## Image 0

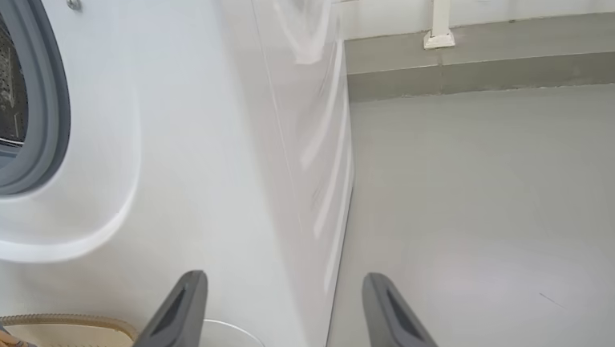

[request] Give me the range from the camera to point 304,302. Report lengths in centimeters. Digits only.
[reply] 35.5
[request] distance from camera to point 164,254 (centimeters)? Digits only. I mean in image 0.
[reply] 32.7
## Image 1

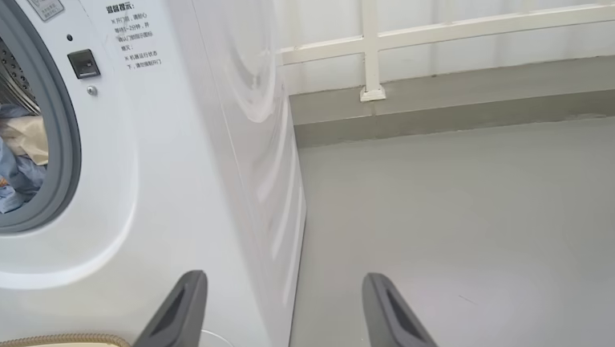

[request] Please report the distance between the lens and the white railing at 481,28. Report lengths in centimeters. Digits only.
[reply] 104.2
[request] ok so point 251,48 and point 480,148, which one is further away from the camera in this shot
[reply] point 480,148
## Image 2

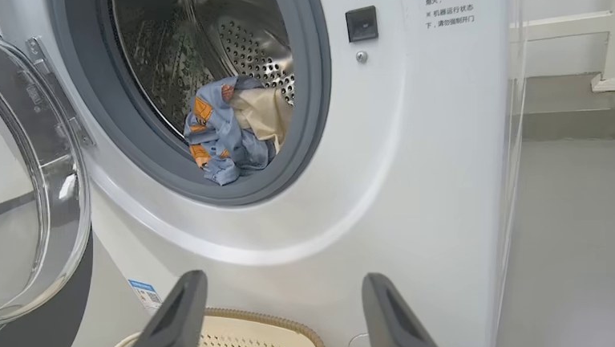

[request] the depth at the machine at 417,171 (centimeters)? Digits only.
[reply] 31.0
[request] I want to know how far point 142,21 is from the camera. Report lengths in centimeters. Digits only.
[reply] 53.1
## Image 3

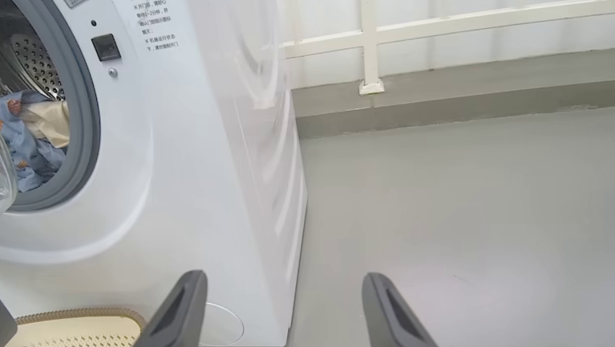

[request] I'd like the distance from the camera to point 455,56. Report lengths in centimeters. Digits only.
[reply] 120.5
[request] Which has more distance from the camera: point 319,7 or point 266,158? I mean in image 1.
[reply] point 319,7
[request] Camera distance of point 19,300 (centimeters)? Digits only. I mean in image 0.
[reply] 43.5
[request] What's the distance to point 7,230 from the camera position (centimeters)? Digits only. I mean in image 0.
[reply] 37.7
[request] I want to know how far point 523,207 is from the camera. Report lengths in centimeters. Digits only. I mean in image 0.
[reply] 61.1
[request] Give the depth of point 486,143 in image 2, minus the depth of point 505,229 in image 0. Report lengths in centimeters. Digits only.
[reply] -30.1
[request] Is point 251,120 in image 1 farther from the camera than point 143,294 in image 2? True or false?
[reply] False
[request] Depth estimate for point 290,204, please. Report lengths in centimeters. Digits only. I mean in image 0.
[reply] 31.9
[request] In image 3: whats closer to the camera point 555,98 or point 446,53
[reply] point 555,98
